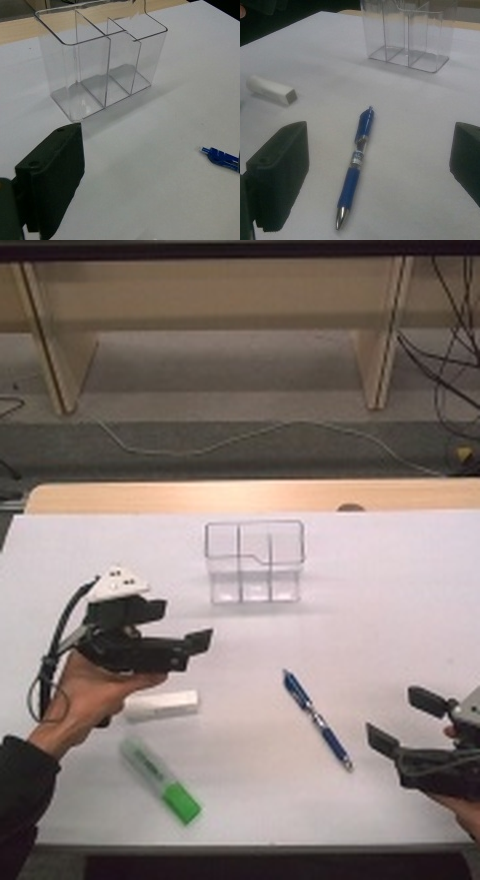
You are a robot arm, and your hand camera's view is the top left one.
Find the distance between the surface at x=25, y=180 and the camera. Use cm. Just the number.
6.7
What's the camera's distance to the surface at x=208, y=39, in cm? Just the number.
41.5
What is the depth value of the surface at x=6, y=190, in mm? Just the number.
64
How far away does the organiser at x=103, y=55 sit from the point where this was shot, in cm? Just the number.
20.4
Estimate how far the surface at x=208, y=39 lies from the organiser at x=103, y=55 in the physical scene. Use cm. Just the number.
30.2
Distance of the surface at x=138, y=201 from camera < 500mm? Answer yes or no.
Yes
